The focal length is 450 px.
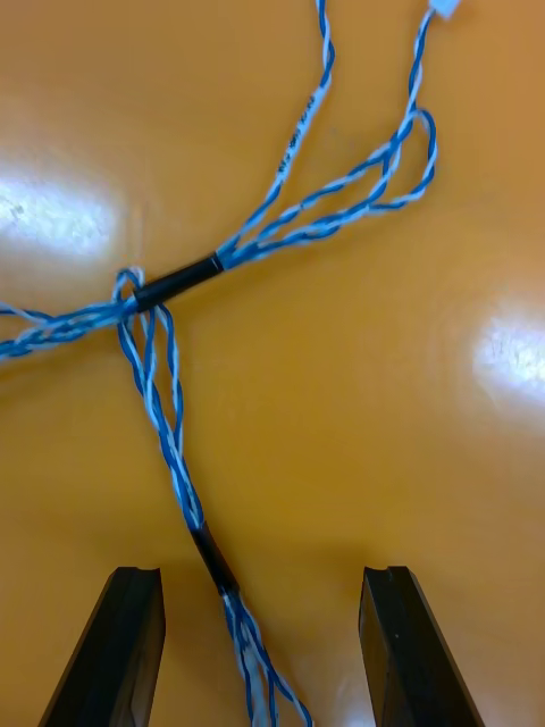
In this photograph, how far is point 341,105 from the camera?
109 millimetres

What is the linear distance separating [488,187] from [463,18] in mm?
41

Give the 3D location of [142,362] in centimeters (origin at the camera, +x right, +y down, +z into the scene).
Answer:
(-3.0, 0.0, 11.0)

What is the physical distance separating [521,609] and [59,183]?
0.16 meters

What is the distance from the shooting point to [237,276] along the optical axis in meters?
0.11

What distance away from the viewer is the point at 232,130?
0.11 metres

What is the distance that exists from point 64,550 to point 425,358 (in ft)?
0.34

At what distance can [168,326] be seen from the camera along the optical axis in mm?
108

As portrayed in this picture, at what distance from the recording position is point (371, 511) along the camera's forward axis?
11.0 cm

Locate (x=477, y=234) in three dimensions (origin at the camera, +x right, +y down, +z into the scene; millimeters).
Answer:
(52, -31, 108)

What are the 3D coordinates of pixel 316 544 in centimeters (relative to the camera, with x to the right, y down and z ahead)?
(1.3, 4.5, 11.1)

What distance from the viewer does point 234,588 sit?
0.11m

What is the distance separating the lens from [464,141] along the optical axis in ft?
0.35

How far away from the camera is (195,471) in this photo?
0.11 meters

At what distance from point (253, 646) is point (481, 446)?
74mm

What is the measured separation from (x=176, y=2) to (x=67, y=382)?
97 mm

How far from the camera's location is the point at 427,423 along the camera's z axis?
0.360 ft
